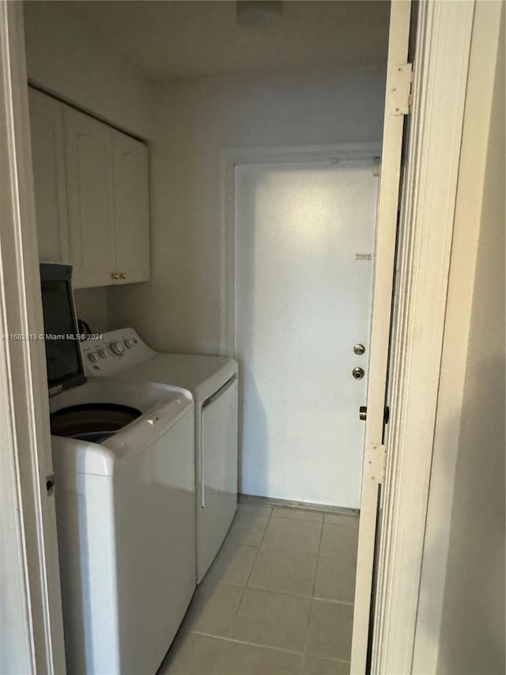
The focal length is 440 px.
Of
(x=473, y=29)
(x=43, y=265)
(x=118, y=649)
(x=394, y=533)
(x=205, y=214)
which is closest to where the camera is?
(x=473, y=29)

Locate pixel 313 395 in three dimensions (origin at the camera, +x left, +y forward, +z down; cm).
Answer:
(-36, 264, 34)

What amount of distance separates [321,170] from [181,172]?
2.61ft

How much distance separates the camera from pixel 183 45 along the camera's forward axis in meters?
2.08

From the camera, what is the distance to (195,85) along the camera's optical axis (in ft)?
8.07

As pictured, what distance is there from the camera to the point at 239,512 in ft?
8.86

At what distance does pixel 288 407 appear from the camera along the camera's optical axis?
8.82 feet

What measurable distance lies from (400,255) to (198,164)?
1.90 meters

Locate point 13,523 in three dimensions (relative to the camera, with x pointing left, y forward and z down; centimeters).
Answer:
(62, 116, 48)

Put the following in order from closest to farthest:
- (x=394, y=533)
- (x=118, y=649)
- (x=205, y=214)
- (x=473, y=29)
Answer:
(x=473, y=29), (x=394, y=533), (x=118, y=649), (x=205, y=214)

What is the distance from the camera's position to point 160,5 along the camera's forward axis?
1.75m

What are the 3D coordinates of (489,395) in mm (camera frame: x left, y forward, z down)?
(-408, 768, 100)

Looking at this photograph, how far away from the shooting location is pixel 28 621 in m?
1.20

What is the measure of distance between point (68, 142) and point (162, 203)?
2.58 feet

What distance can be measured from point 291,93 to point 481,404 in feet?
6.97

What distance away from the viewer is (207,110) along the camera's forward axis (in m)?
2.47

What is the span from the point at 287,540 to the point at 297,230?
1719 mm

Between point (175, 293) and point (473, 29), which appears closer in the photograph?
point (473, 29)

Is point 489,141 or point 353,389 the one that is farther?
point 353,389

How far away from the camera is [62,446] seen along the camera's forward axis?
1306mm

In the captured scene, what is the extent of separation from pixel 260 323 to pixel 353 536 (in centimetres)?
131

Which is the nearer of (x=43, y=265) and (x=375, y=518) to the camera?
(x=375, y=518)

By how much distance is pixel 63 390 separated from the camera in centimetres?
172
